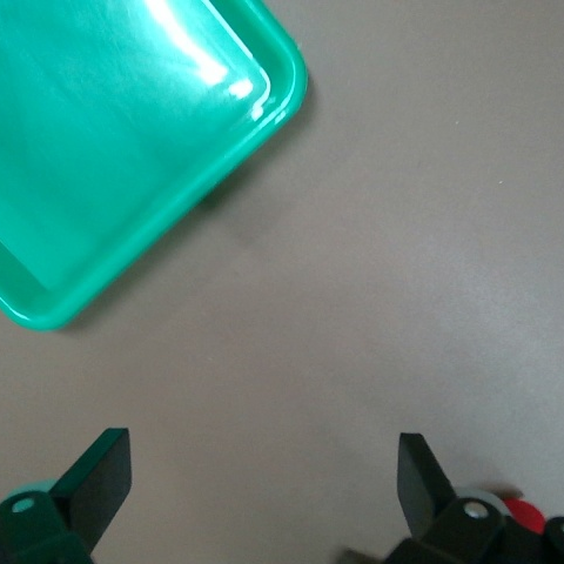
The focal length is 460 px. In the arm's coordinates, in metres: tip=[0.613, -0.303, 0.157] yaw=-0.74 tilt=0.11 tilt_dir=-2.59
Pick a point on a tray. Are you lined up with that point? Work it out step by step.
Tray: at (76, 122)
Going straight down, the gripper lands at: (286, 331)
Gap right in the image ≈ -0.131 m
Gap up in the image ≈ 0.144 m
Image right, in the arm's axes = (cos(yaw), sin(yaw)) = (cos(-0.74), sin(-0.74)) = (0.738, -0.674)
Image up, in the arm's axes = (-sin(yaw), cos(yaw)) = (0.674, 0.738)
Move = gap right × image right + gap up × image up = -0.131 × (0.738, -0.674) + 0.144 × (0.674, 0.738) = (0.000, 0.195) m
Goal = tip + move = (0.613, -0.303) + (0.000, 0.195) = (0.613, -0.108) m
Length of the move = √(0.000² + 0.195²) = 0.195 m
Lined up (within 0.02 m)? 0.195 ≥ 0.02, so no
